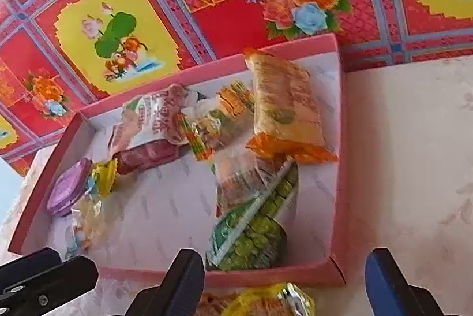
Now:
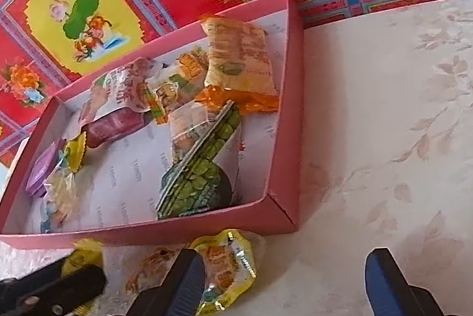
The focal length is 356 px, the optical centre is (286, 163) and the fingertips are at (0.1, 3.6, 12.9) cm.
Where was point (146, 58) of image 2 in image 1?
[180, 85]
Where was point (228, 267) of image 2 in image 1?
out of view
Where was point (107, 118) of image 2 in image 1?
[141, 147]
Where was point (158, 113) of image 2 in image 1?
[197, 149]
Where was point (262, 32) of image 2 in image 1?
[306, 73]
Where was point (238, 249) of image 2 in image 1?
[296, 304]
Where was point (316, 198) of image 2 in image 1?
[363, 254]
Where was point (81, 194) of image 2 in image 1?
[110, 222]
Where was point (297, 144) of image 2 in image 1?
[346, 198]
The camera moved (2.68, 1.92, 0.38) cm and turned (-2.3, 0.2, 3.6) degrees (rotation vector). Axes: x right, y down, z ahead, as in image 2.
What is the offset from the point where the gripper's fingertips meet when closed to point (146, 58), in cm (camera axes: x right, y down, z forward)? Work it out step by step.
Match in image 1: (180, 85)
Lens distortion: too large to triangulate
Estimated depth ≈ 28.5 cm
Right of the camera ≈ -12.3 cm
Down from the camera ≈ -9.3 cm
From the fingertips = (right, down, depth) − fingertips = (-12.3, -9.3, 28.5) − (0.1, 3.6, 12.9) = (-12.4, -12.9, 15.6) cm
Between the fingers? no
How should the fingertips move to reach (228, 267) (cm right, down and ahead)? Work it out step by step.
Match in image 1: out of view, so can't triangulate
Estimated depth ≈ 14.4 cm
Right of the camera ≈ -2.4 cm
Down from the camera ≈ 4.4 cm
From the fingertips = (right, down, depth) − fingertips = (-2.4, 4.4, 14.4) − (0.1, 3.6, 12.9) = (-2.5, 0.8, 1.5) cm
Between the fingers? maybe
